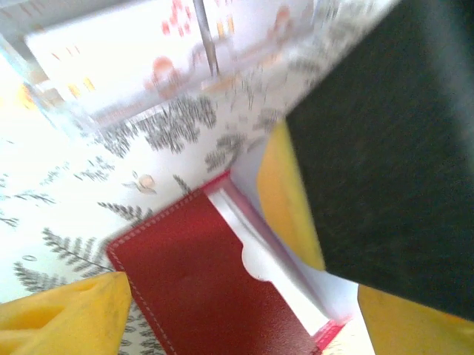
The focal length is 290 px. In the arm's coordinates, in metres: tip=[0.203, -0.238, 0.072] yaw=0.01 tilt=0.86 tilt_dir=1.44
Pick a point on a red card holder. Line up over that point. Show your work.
Red card holder: at (203, 306)
Where the gripper would land: (227, 288)
Offset right in the image: about -0.012 m
Offset up in the image: about -0.008 m
Image right, in the arm's axes = (cos(yaw), sin(yaw)) = (cos(0.01), sin(0.01)) = (1.000, 0.010)
Image up, in the arm's axes = (-sin(yaw), cos(yaw)) = (-0.010, 1.000)
Move = offset right * image right + offset up * image up = -0.012 * (1.000, 0.010) + (-0.008) * (-0.010, 1.000) = (-0.012, -0.008) m
New position = tip + move = (0.203, -0.238) + (-0.012, -0.008) = (0.191, -0.246) m
Length of the move = sqrt((-0.012)^2 + (-0.008)^2) = 0.014 m
Already lined up (within 0.02 m)? 0.014 < 0.02, so yes
